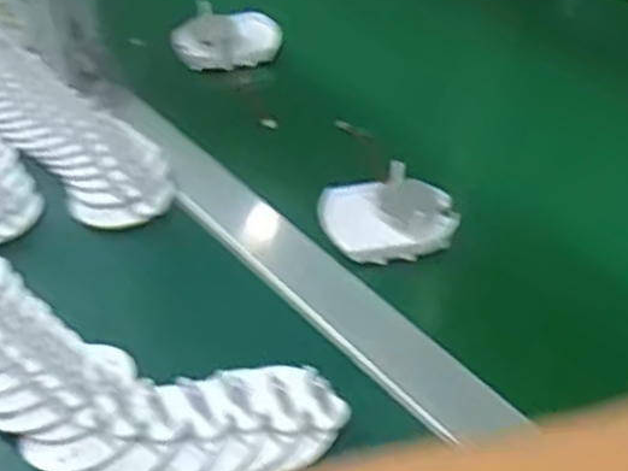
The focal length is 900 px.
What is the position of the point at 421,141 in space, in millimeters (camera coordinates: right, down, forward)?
(114, -100, 955)

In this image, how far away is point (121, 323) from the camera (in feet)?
1.85

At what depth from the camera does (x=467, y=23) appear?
922 mm

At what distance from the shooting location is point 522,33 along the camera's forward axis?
0.94m

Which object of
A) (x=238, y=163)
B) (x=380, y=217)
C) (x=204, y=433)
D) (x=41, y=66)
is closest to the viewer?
(x=204, y=433)

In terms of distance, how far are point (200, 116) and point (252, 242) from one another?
10.14 inches

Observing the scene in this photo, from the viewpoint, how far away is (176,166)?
0.59m

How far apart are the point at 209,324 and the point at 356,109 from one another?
40.4 centimetres

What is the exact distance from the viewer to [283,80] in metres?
0.85

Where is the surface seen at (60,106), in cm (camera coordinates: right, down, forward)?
(-17.5, -8.9, 62.1)

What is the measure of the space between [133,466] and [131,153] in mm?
224

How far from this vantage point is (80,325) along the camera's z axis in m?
0.56

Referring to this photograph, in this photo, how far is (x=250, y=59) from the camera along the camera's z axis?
27.01 inches

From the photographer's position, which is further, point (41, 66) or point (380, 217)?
point (41, 66)

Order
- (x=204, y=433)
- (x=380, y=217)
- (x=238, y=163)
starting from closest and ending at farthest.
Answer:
(x=204, y=433), (x=380, y=217), (x=238, y=163)

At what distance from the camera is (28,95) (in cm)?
63.3

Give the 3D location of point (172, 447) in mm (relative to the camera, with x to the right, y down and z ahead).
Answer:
(-68, 102, 428)

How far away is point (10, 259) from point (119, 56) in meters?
0.22

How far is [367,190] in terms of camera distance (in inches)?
21.87

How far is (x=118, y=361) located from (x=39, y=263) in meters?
0.12

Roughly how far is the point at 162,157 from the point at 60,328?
149 millimetres

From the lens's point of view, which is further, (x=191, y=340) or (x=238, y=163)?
(x=238, y=163)

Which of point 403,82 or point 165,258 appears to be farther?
point 403,82
